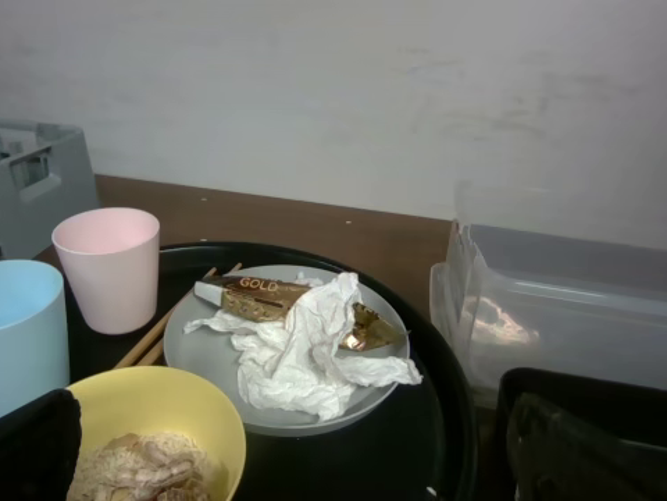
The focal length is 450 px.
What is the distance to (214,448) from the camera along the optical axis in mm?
249

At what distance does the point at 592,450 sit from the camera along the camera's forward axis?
0.240 ft

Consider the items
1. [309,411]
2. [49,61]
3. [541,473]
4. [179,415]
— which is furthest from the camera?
[49,61]

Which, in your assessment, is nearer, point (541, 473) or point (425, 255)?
point (541, 473)

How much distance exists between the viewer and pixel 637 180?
56.7 cm

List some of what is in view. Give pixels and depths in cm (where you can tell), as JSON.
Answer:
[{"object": "white plate", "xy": [199, 365]}, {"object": "yellow bowl", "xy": [204, 416], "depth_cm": 25.6}]

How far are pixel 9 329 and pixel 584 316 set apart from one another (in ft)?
1.53

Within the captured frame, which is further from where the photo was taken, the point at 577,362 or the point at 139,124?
the point at 139,124

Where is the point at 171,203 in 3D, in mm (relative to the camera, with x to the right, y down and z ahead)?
(-217, -63, 587)

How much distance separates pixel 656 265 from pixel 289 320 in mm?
403

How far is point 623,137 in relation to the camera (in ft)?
1.79

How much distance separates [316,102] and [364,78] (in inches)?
2.62

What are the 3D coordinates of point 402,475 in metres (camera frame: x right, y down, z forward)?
(0.040, 0.134, 0.273)

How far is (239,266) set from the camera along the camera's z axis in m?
0.44

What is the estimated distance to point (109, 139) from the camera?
632mm

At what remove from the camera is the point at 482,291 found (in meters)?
0.32

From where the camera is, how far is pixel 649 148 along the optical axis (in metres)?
0.55

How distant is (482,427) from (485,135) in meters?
0.37
